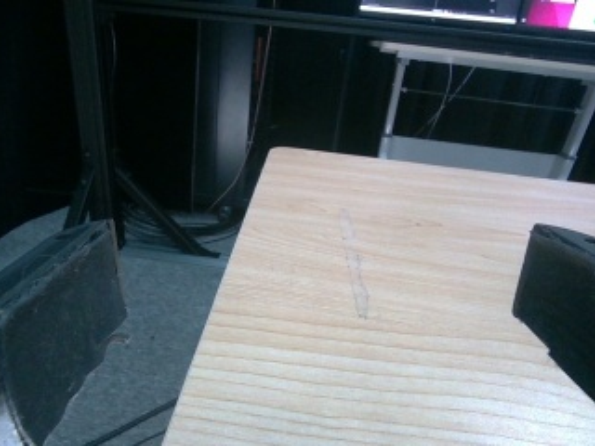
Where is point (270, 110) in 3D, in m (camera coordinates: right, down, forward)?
(-0.119, -0.491, 1.750)

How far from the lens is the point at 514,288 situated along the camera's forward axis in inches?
10.45

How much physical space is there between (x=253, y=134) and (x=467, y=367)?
4.852ft

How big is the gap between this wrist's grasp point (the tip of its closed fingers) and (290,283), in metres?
0.14

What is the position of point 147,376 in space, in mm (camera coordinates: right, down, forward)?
(-353, 362, 930)

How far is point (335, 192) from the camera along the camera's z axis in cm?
39.2

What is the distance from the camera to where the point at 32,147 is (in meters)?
1.18

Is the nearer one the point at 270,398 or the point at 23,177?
the point at 270,398

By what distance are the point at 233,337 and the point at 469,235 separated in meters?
0.23

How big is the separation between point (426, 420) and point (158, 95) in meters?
1.37

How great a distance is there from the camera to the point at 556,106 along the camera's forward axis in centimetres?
186.9

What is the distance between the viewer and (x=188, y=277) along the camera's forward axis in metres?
1.29

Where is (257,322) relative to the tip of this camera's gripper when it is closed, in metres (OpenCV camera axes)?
(-0.027, 0.046, 0.098)

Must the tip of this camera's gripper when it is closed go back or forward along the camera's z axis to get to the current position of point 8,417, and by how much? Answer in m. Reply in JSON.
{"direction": "back", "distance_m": 0.056}

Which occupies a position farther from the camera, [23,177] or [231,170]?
[231,170]

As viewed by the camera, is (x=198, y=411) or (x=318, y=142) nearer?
(x=198, y=411)

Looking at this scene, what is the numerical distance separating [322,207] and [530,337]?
0.18 m

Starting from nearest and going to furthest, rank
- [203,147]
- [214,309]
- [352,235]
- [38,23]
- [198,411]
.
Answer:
[198,411]
[214,309]
[352,235]
[38,23]
[203,147]

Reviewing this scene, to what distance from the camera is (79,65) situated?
812mm

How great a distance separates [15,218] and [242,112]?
81.4cm

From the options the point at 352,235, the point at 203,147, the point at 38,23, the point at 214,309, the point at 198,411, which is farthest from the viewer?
the point at 203,147

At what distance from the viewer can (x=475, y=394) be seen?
185mm

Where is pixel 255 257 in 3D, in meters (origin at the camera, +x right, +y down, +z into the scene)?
(-0.028, 0.023, 0.267)

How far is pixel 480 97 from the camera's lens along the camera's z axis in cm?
186.5

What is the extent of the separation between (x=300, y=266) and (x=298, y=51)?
1606 mm

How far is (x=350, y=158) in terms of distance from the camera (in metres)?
0.50

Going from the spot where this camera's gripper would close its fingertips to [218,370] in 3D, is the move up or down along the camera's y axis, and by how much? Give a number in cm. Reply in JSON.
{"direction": "down", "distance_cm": 6.0}
